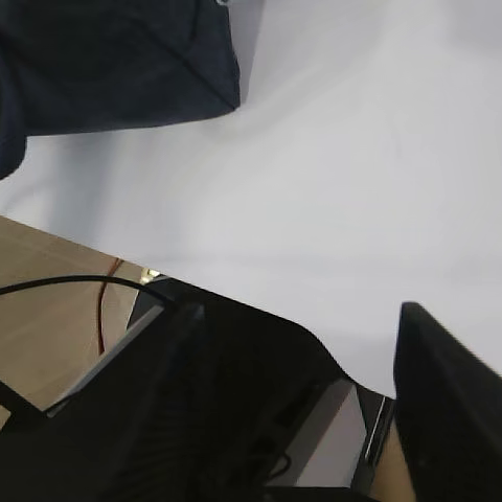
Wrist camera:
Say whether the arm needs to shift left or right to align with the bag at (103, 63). Left
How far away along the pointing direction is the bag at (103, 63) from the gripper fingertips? 18.6 cm
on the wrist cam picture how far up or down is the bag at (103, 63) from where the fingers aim Up: 4.2 cm
